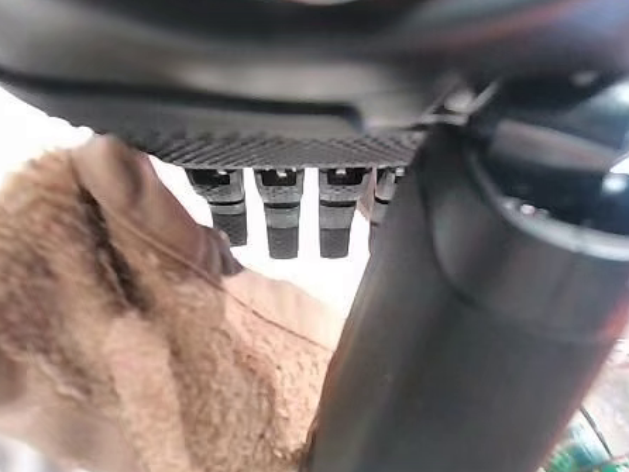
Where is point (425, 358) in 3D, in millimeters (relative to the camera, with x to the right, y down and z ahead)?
(17, 19, 64)

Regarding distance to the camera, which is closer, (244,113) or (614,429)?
(244,113)

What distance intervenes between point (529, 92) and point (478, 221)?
0.061 ft

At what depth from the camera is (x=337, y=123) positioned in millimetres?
67

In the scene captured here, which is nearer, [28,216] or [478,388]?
[478,388]

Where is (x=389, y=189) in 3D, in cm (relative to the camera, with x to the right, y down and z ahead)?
(2.2, -1.3, 12.4)

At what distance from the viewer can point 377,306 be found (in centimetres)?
7.5

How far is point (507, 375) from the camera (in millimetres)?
60

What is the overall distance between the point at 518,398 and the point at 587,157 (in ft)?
0.118

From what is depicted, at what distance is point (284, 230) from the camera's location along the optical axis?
17.2cm

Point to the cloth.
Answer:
(102,337)

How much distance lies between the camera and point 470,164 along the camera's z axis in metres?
0.061

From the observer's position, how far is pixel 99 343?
4.11 inches

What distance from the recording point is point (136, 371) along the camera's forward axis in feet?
0.344

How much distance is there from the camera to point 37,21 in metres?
0.048

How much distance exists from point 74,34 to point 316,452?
0.285 ft

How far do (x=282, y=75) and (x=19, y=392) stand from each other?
0.102m
